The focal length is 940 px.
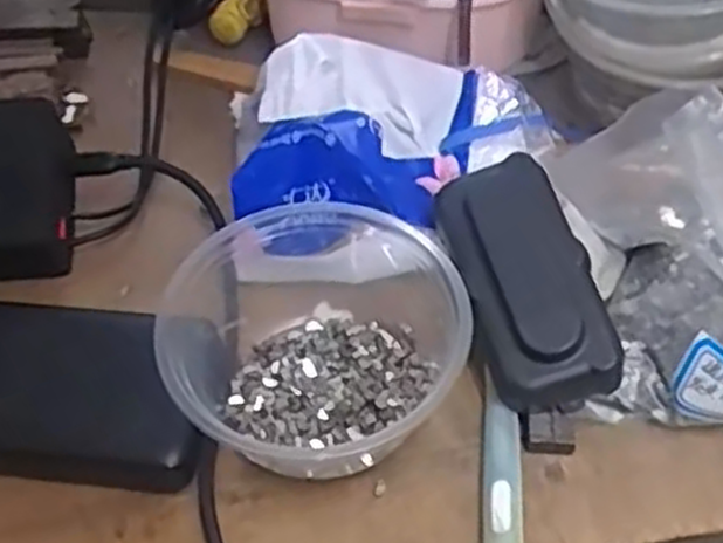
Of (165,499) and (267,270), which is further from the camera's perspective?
(267,270)

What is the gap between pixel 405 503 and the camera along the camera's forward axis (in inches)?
14.23

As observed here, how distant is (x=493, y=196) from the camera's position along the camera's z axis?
399mm

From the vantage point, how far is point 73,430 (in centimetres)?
34.8

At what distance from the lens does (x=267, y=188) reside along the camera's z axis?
39.6cm

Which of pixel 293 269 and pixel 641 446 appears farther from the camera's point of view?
pixel 293 269

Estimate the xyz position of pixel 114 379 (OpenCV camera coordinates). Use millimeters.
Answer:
(-95, 42, 353)

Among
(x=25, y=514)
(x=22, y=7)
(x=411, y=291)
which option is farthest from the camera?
(x=22, y=7)

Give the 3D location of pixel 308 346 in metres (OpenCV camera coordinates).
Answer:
(-0.023, 0.033, 0.398)

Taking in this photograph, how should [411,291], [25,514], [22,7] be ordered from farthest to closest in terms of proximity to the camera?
[22,7] → [411,291] → [25,514]

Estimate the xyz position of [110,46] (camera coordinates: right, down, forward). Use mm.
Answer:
(-146, -130, 547)

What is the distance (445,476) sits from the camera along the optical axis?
370 millimetres

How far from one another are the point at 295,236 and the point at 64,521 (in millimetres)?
151

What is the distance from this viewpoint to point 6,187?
391mm

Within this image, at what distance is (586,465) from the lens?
1.203 feet

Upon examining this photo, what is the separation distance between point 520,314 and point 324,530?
0.11m

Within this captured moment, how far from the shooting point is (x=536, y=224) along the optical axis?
0.39 meters

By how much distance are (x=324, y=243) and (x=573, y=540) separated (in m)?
0.16

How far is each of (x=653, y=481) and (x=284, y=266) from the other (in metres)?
0.18

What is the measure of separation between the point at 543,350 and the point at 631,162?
0.328 feet

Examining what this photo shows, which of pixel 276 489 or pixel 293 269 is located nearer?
pixel 276 489

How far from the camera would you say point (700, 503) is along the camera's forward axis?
357 millimetres

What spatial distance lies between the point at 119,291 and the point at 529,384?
0.633ft
